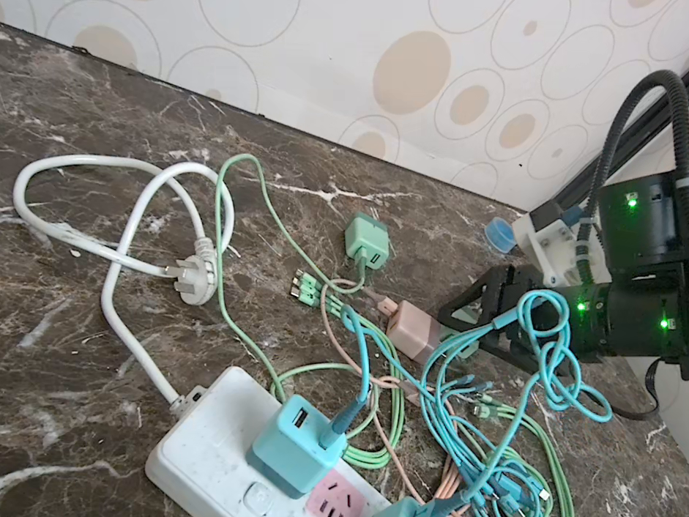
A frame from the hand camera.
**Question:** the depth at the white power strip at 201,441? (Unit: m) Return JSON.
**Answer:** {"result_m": 0.268}

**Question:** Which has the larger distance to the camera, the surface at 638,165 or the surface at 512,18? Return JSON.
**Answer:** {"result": "surface at 638,165"}

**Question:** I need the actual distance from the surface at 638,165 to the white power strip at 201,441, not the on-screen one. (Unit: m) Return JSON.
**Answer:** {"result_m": 0.847}

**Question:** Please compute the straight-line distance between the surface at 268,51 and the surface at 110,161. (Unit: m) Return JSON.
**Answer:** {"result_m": 0.247}

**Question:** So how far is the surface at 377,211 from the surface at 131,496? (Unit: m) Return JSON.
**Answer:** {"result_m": 0.405}

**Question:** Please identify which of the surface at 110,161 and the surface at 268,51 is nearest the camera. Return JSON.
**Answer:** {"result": "surface at 110,161"}

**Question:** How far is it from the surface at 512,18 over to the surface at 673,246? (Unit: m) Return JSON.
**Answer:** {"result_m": 0.392}

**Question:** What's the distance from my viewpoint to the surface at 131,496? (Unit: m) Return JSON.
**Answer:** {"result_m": 0.259}

